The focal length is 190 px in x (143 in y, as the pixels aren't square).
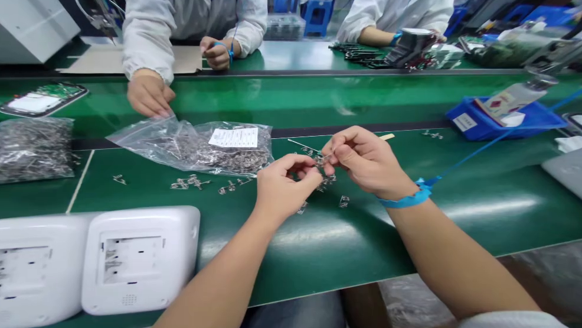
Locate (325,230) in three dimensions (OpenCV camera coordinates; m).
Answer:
(0.054, 0.140, 0.288)

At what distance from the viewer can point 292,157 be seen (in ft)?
0.78

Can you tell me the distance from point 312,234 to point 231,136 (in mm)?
259

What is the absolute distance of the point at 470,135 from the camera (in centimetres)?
51.8

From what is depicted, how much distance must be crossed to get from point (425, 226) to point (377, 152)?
13.1cm

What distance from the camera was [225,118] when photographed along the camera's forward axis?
105.5cm

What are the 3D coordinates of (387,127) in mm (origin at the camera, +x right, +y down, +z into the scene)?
(670, -328, 1449)

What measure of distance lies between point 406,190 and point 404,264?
0.520 feet

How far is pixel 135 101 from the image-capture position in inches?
12.12

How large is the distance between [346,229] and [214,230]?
8.44 inches

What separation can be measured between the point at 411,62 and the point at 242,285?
967 millimetres

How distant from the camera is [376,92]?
3.911 ft

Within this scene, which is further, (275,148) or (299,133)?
(299,133)

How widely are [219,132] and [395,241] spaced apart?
38.3 cm

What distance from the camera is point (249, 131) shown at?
1.133ft

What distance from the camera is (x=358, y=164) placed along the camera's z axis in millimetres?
241

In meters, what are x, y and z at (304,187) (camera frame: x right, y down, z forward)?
(0.016, 0.039, 0.229)

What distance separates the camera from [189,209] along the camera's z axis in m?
0.24

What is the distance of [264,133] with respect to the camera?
0.38 meters
